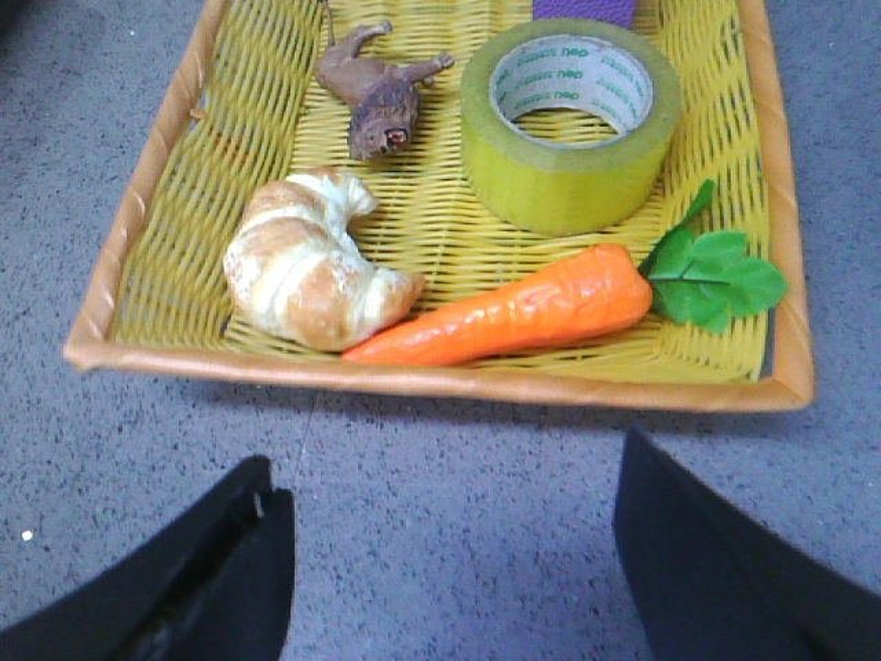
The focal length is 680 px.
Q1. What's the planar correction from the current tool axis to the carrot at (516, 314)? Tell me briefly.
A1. You'd move 3.1 centimeters to the right and 3.5 centimeters down.

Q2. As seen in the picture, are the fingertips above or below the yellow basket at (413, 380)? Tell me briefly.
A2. The fingertips appear below the yellow basket at (413, 380) in the picture.

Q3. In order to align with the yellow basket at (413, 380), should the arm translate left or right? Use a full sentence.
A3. From the hand's current position, the yellow basket at (413, 380) is to the left.

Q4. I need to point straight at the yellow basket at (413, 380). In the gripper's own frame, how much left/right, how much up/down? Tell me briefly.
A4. Go 1.3 centimeters to the left and 4.3 centimeters down.

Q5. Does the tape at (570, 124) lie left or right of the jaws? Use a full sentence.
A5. In this image, the tape at (570, 124) sits on the gripper's right.

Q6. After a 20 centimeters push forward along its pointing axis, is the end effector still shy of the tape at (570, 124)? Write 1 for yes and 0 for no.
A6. 1

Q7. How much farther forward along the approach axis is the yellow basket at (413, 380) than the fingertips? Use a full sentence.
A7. The approach-axis offset between the TCP and the yellow basket at (413, 380) is 13.3 centimeters.

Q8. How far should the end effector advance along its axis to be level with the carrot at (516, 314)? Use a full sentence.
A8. The fingertips would come level with the carrot at (516, 314) after a forward move of 18.4 centimeters.

